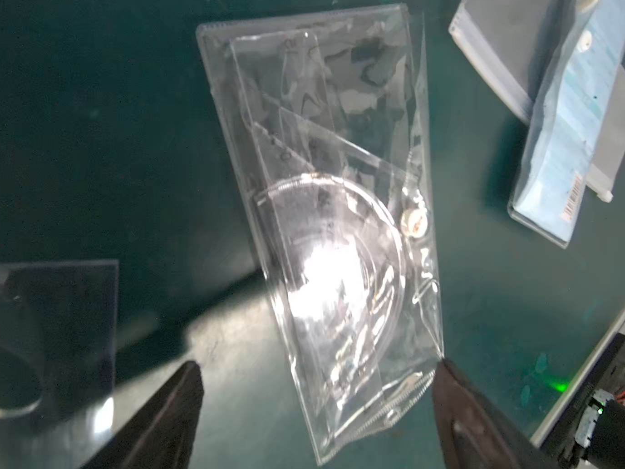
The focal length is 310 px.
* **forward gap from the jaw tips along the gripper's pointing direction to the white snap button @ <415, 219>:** 6.8 centimeters
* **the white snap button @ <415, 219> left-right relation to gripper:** right
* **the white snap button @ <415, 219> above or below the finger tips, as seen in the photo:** above
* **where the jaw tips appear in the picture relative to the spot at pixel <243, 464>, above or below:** above
